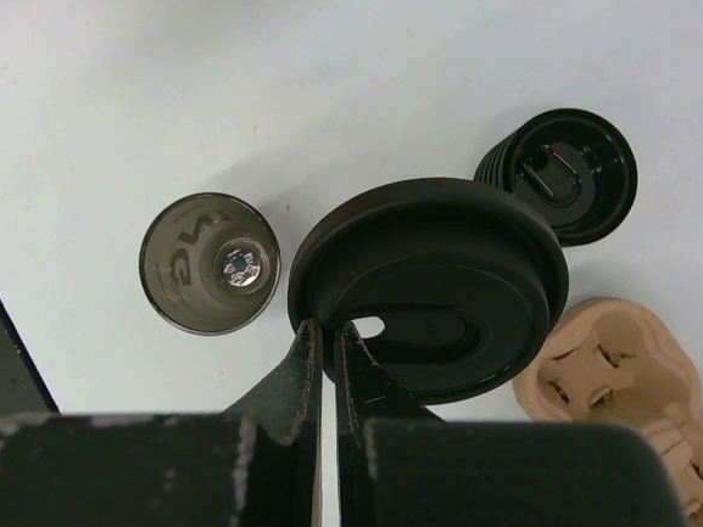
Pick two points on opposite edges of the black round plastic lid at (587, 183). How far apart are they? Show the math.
Physical size ≈ 8.8 cm
Edge pixels: (526, 124), (623, 219)
Size in the image = √((623 − 526)² + (219 − 124)²) = 136 px
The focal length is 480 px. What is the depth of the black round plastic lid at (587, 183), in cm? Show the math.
Distance from the camera = focal length × physical size ÷ size in the image = 480 × 8.8 ÷ 136 = 31.1 cm
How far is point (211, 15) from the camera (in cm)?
38.9
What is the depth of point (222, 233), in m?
0.366
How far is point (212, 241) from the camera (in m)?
0.369
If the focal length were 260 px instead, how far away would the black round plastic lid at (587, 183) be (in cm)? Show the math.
Distance from the camera = focal length × physical size ÷ size in the image = 260 × 8.8 ÷ 136 = 16.8 cm
